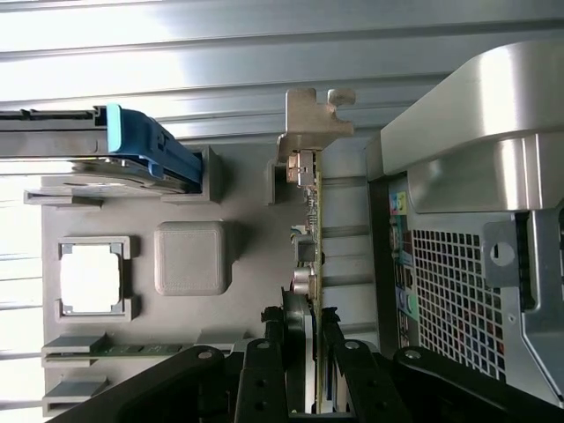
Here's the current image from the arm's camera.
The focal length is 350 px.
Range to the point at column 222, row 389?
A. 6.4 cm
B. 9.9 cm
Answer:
B
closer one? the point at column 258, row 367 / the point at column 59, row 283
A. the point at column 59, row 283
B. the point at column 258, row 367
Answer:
B
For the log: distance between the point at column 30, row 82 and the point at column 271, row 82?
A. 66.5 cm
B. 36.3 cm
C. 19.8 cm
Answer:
C
